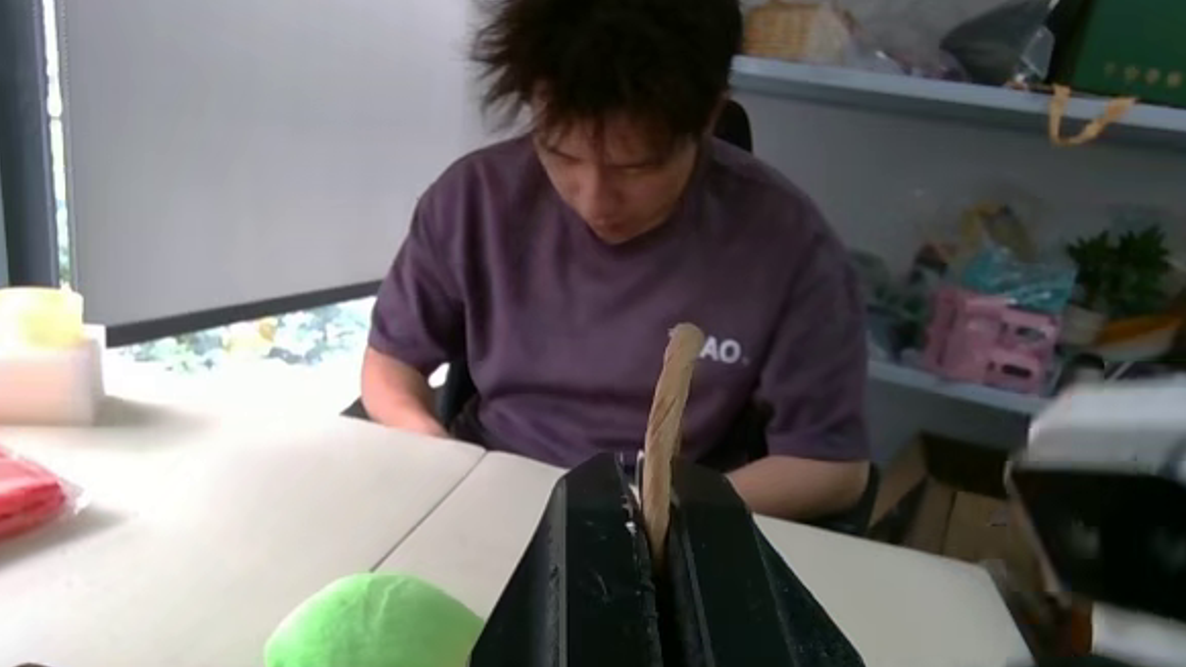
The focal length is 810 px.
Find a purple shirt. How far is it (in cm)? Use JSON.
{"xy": [501, 280], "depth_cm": 86.6}
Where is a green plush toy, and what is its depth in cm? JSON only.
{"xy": [370, 623], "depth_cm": 33.5}
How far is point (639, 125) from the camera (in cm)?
64.9
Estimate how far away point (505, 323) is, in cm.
88.1
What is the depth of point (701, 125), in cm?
67.0
